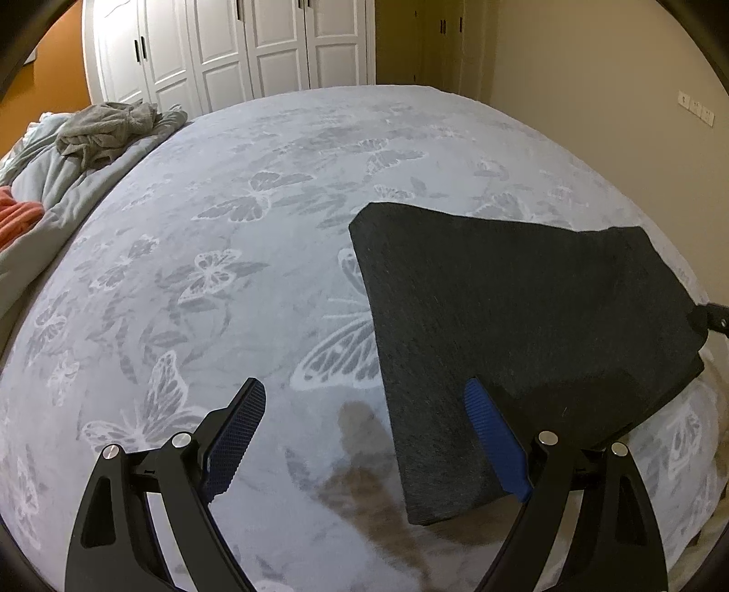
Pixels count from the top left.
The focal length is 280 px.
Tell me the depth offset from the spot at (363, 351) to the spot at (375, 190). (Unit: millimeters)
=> It's 140 mm farther away.
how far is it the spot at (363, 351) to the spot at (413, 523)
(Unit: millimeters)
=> Around 111 mm.
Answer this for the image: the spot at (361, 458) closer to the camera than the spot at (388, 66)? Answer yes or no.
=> yes
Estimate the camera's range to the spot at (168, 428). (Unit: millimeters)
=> Depth: 144 mm.
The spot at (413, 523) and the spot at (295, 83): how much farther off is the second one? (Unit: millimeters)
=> Estimated 1407 mm.
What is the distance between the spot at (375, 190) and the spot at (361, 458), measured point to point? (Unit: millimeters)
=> It comes to 289 mm.
